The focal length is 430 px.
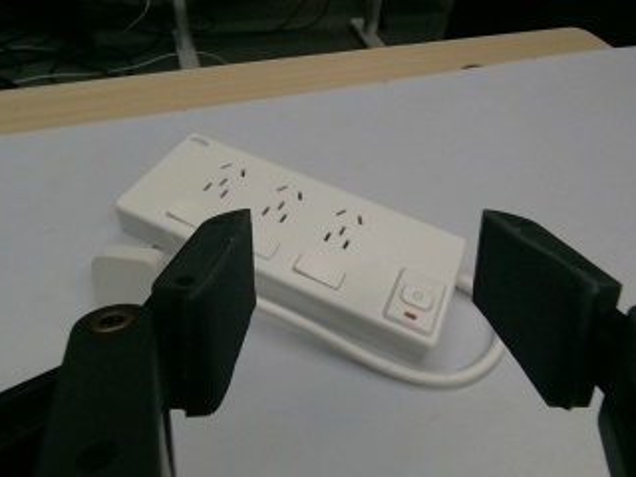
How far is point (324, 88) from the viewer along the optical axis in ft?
1.533

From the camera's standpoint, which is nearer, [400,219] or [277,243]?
[277,243]

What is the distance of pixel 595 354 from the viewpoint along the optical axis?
0.244 feet

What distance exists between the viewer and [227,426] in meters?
0.218

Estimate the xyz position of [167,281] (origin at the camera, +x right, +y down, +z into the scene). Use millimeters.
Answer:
(-26, 8, 78)

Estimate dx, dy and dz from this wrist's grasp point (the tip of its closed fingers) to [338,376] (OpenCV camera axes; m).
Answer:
(-0.003, 0.075, 0.128)

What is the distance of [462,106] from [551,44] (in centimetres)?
29.3

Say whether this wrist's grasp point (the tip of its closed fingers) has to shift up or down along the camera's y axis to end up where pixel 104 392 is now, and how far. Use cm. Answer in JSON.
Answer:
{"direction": "down", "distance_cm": 1.8}

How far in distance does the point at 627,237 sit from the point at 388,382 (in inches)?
9.32

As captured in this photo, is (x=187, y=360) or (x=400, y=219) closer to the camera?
(x=187, y=360)

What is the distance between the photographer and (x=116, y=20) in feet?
5.588

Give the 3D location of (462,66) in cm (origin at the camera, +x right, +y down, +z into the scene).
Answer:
(18.0, -21.4, 52.7)

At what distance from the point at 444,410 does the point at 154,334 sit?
20.2 cm

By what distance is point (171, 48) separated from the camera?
1667mm

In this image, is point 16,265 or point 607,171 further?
point 607,171

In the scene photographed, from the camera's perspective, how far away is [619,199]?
355mm

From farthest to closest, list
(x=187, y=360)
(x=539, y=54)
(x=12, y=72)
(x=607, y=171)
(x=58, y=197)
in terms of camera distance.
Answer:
(x=12, y=72)
(x=539, y=54)
(x=607, y=171)
(x=58, y=197)
(x=187, y=360)

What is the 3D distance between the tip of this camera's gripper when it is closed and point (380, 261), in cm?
15.3

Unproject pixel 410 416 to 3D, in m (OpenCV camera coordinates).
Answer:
(0.050, 0.095, 0.228)

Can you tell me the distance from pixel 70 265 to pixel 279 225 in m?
0.131

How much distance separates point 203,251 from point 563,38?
27.89 inches

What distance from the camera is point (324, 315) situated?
251mm

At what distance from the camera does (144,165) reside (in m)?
0.332

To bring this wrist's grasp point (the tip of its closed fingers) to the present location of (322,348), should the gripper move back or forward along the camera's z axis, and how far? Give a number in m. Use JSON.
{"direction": "forward", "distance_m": 0.138}

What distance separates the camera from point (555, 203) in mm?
343

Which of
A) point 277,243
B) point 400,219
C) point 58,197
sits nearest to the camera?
point 277,243

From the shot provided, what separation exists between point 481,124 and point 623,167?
134 millimetres
